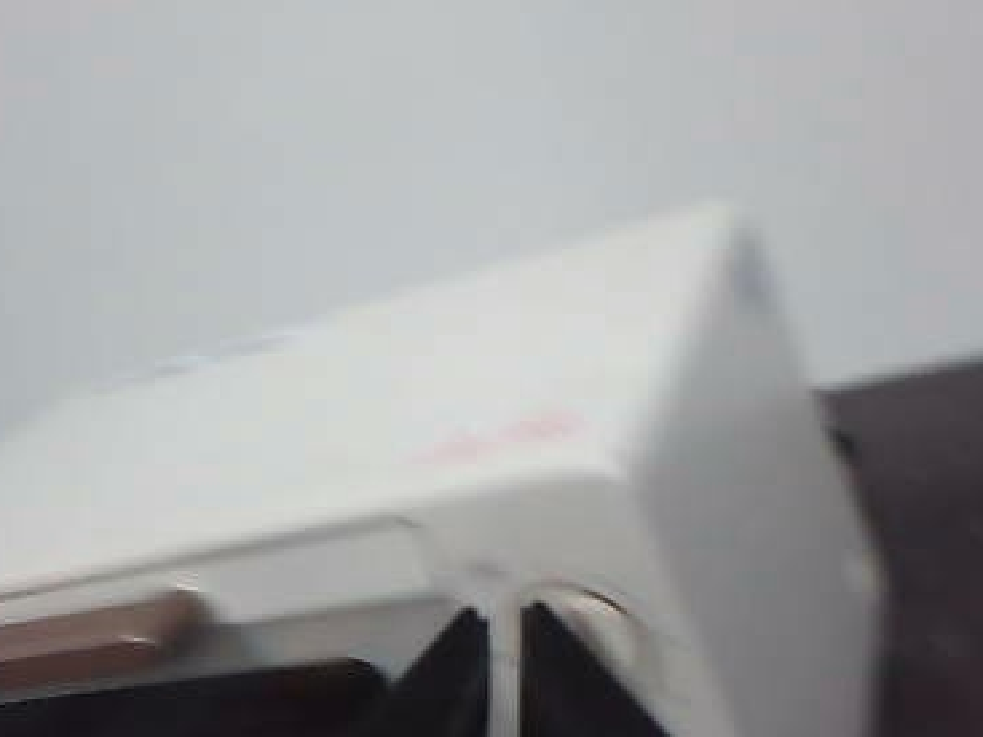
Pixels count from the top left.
fingers to the oven at pixel <427, 491> forward along the tool axis:
17.8 cm
the oven at pixel <427, 491> side-to-side offset from the fingertips:
Left: 1.9 cm
